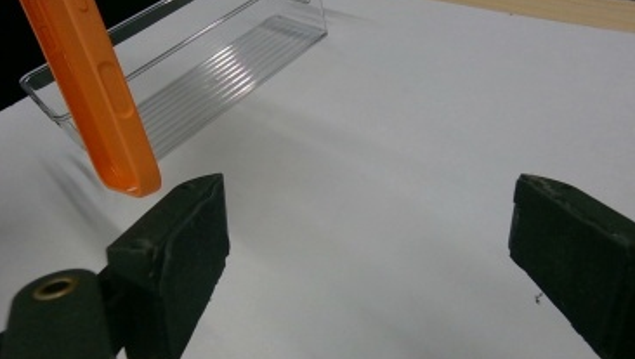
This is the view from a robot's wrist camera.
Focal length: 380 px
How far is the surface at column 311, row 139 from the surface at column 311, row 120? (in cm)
approximately 2.3 cm
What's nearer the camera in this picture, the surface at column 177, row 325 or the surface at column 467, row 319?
the surface at column 177, row 325
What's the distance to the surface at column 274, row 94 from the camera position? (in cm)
approximately 34.4 cm
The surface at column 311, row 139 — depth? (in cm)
approximately 29.6 cm
